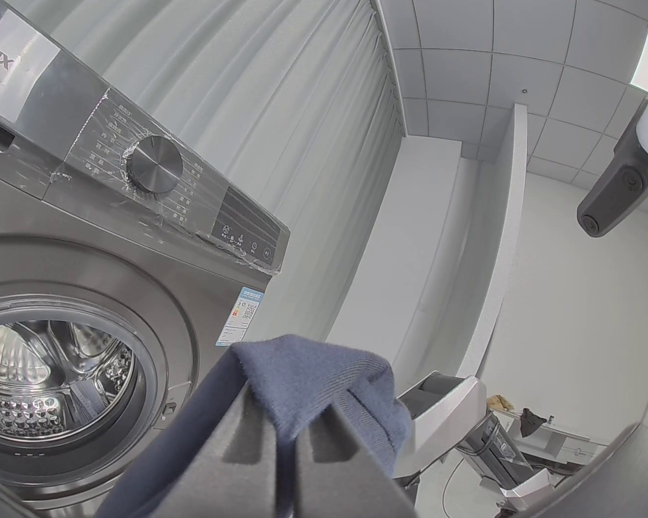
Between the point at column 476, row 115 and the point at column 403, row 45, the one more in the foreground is the point at column 403, row 45.
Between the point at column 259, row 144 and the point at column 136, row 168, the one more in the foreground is the point at column 136, row 168.
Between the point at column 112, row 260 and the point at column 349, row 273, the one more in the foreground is the point at column 112, row 260.
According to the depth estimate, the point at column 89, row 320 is 20.9 centimetres from the camera.
